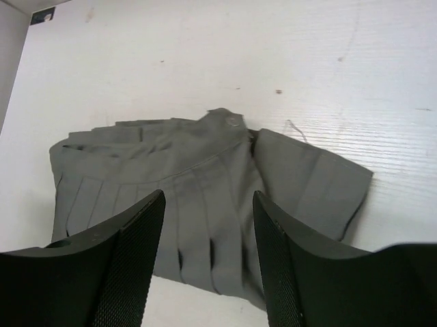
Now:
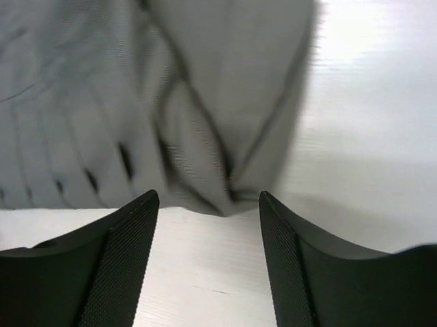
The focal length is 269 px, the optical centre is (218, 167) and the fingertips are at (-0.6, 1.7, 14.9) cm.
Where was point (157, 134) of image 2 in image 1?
[242, 243]
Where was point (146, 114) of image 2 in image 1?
[239, 225]
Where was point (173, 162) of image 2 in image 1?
[249, 266]
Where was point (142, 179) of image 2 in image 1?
[221, 270]
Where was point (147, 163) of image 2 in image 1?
[227, 258]
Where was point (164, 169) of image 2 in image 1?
[242, 269]
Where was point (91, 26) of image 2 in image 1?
[218, 162]
